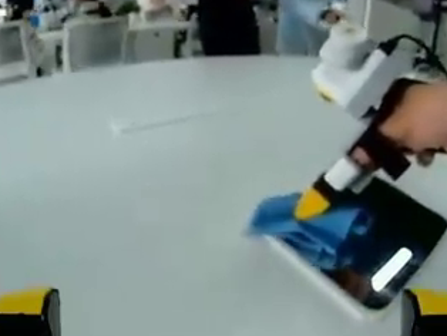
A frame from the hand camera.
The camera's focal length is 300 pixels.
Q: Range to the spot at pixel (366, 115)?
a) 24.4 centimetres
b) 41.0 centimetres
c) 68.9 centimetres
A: a) 24.4 centimetres
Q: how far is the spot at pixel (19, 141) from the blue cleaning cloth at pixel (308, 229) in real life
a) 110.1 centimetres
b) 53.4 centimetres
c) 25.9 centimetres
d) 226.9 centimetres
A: b) 53.4 centimetres
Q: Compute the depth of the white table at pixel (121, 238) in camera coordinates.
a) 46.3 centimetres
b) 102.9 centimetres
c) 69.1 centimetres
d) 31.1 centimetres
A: d) 31.1 centimetres
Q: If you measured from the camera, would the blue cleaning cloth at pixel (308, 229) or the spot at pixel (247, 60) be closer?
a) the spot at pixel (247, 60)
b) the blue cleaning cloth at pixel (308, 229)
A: b) the blue cleaning cloth at pixel (308, 229)
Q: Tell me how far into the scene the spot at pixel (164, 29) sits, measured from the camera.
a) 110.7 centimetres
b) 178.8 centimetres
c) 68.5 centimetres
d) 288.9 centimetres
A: d) 288.9 centimetres
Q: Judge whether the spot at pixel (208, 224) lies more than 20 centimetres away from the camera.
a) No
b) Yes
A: b) Yes
